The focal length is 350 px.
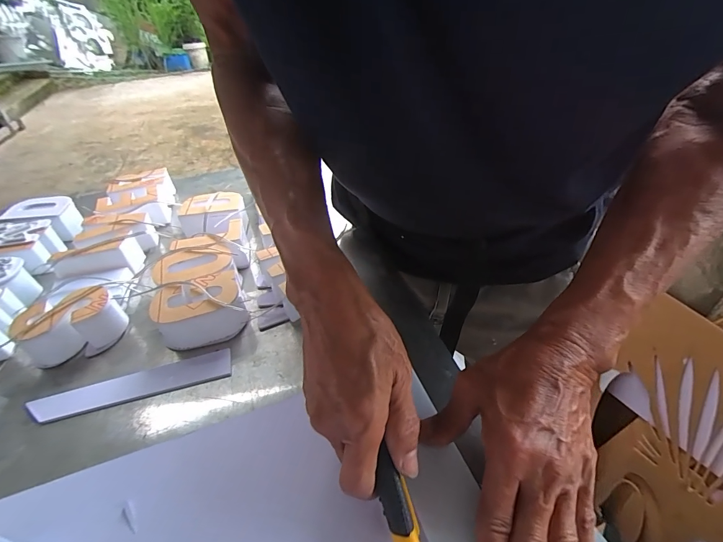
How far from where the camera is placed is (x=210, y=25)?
278 mm

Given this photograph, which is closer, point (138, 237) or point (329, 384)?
point (329, 384)

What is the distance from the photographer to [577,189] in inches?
12.82

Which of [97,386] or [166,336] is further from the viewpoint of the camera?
[166,336]

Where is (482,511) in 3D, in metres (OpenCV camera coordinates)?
(0.077, 0.153, 0.225)

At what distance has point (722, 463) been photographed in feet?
2.247

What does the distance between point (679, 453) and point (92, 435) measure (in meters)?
1.041

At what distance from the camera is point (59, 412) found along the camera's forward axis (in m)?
0.318

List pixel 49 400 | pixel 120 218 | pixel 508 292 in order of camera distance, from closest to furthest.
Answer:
pixel 49 400 → pixel 508 292 → pixel 120 218

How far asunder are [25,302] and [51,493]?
0.242 meters

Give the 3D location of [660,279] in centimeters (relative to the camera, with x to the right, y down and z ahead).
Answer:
(20.8, 0.6, 24.5)

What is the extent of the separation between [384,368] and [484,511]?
4.41 inches

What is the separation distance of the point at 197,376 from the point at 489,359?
26.8 centimetres

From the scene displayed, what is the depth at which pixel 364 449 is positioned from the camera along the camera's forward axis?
211mm

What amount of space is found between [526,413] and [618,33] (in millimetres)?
302

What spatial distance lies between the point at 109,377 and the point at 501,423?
1.175 feet

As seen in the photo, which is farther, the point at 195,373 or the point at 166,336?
the point at 166,336

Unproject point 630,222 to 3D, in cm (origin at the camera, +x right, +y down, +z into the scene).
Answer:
(19.7, -3.5, 25.9)

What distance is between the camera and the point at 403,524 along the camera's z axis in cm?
21.3

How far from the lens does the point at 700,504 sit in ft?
2.338

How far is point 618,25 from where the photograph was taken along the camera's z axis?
0.278m

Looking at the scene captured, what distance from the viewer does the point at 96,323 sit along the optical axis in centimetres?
35.1

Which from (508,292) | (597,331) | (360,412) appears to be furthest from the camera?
(508,292)
